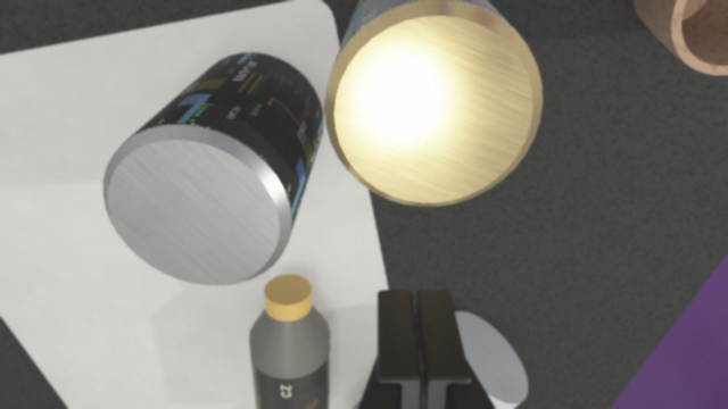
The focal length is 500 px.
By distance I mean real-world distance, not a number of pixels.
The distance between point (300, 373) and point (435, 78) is 8.9 inches.
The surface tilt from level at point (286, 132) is 90°.
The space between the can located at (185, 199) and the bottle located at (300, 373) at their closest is 2.7 inches.
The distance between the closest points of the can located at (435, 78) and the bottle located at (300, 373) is 4.8 inches.
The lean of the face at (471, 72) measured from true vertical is 90°.
